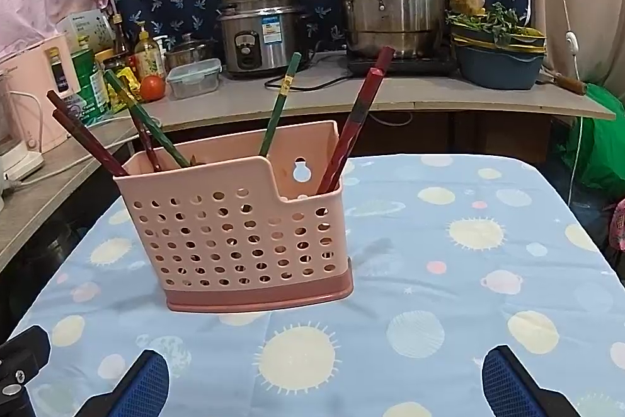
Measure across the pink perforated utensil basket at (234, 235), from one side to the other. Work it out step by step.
Real size ≈ 16.0 cm
Edges: (223, 135), (249, 311)
Apparent size = √((249 − 223)² + (311 − 135)²) = 178 px
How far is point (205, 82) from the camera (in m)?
0.92
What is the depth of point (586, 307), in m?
0.30
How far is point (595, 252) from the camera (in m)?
0.36
